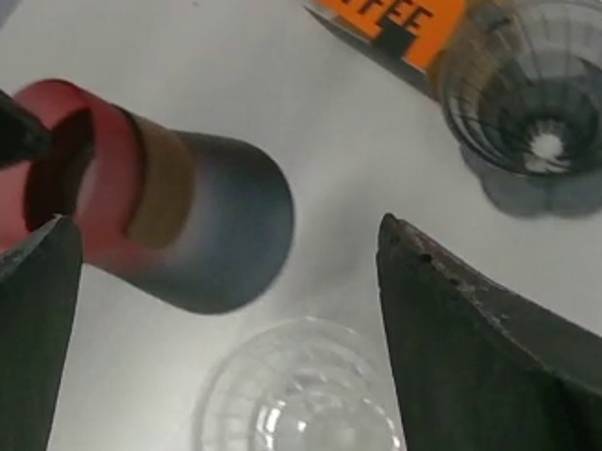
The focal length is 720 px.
I'm aiming for the filter @ (551, 80): left or right from here?
Right.
Along the gripper's forward direction, how far do the fingertips have left to the filter @ (551, 80)?
Approx. 8.1 in.
